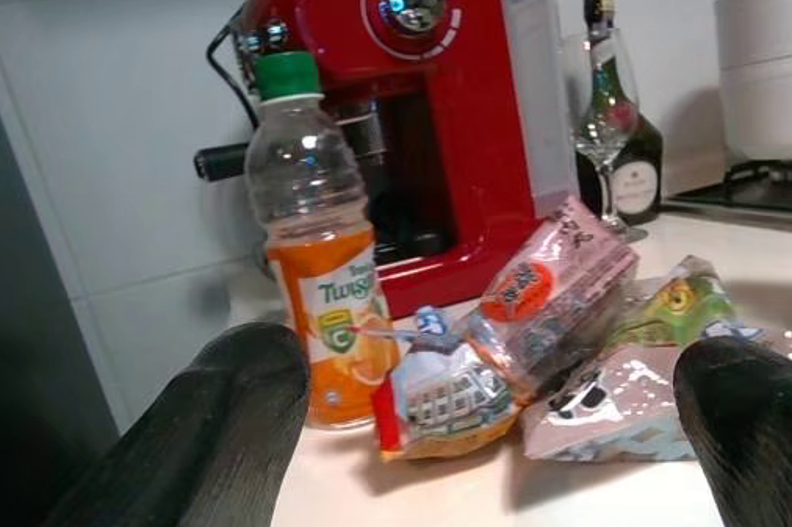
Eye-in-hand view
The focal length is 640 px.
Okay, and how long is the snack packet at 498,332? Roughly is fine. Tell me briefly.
Roughly 7cm.
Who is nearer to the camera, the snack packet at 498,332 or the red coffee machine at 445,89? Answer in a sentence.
The snack packet is nearer.
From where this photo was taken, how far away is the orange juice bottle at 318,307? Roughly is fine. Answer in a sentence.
I'd say 31cm.
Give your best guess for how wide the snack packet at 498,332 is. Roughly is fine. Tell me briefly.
Around 5cm, I'd say.
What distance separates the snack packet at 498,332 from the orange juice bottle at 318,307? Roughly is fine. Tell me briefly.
Roughly 10cm.
